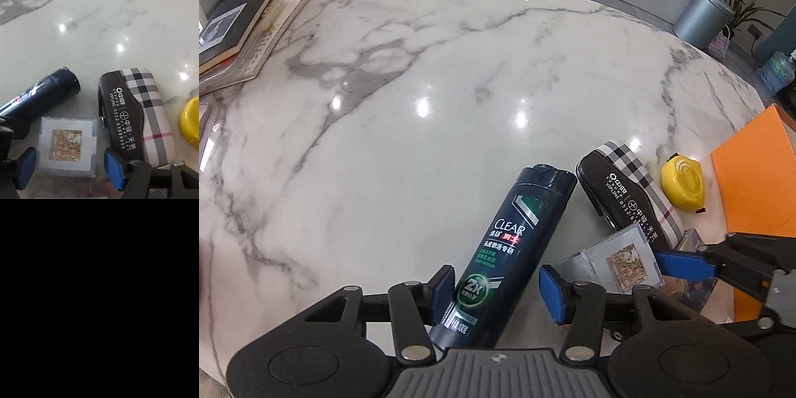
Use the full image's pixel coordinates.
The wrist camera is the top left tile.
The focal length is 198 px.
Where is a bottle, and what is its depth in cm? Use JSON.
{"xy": [45, 92], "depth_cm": 18.8}
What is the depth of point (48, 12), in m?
0.293
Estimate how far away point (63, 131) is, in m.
0.134
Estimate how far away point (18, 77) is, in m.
0.246
